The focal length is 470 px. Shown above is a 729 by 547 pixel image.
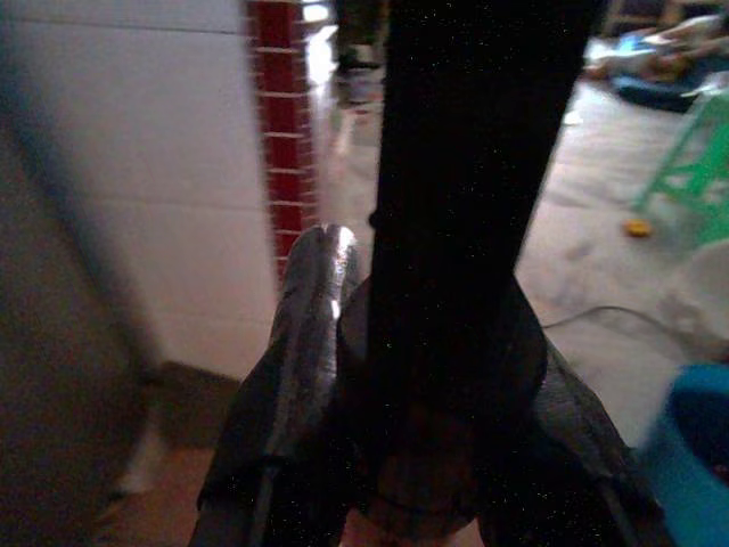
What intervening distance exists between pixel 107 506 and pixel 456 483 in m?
0.933

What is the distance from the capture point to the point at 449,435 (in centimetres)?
5.9

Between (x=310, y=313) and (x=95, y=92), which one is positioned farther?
(x=95, y=92)

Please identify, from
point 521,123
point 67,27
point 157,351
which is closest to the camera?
point 521,123

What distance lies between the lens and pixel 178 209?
27.90 inches

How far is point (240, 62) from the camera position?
1.814ft

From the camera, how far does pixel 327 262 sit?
0.085 m

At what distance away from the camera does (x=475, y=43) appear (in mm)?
47

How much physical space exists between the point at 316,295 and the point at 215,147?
2.004 ft

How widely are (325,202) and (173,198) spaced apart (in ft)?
0.741

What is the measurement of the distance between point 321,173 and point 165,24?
26.1cm

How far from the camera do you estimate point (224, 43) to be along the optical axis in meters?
0.543

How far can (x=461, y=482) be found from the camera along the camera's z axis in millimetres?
64

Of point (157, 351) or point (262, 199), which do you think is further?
point (157, 351)

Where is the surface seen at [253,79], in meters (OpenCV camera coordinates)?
(-0.136, -0.228, 0.561)

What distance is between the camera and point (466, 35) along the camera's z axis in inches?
1.84

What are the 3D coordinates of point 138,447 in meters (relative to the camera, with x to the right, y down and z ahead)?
(-0.419, 0.328, 0.854)

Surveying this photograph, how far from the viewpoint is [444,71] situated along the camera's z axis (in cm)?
4.8

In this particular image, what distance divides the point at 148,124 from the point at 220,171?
10.8 centimetres

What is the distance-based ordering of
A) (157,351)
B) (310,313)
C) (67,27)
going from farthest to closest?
(157,351)
(67,27)
(310,313)

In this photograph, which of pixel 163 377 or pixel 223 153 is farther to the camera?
pixel 163 377

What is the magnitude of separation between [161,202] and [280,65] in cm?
29.7

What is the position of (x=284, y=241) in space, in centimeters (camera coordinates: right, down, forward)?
(-12.5, -4.2, 70.3)
